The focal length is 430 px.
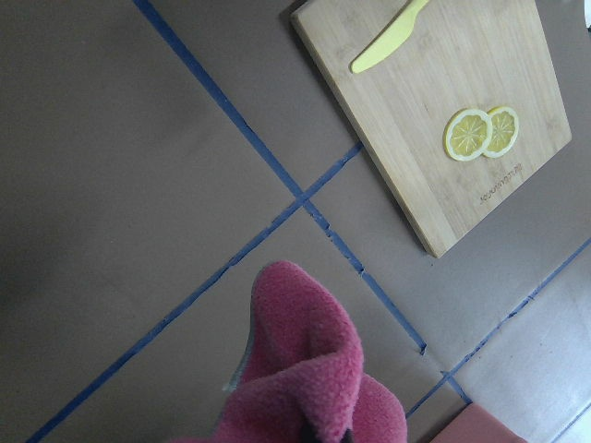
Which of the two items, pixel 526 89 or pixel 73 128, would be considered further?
pixel 526 89

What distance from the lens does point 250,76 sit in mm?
386

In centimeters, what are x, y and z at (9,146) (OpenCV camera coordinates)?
(-22.3, -6.1, 33.3)

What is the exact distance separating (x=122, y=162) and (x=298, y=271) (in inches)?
9.66

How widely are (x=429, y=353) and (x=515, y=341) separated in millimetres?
175

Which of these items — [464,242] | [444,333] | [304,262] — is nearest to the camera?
[304,262]

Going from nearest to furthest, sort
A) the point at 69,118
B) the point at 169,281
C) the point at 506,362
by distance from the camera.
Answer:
1. the point at 69,118
2. the point at 169,281
3. the point at 506,362

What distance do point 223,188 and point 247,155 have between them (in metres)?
0.039

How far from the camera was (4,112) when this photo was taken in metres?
0.324

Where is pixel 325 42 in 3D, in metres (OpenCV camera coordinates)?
(0.027, -0.163, 0.386)

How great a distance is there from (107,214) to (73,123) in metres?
0.082

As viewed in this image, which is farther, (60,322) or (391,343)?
(391,343)

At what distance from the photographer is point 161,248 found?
409 millimetres

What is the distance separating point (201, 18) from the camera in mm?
354

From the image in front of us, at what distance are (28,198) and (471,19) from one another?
44.7cm

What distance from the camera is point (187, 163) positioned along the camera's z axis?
0.392 metres

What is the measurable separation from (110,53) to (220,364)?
0.331 meters

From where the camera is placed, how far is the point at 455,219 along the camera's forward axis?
1.712 feet

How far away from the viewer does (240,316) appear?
47.0cm

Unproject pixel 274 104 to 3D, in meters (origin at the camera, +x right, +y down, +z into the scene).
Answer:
(-0.020, -0.112, 0.403)

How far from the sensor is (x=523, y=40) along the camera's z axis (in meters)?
0.468

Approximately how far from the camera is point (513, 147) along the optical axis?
1.696ft

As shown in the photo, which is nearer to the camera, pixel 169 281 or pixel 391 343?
pixel 169 281
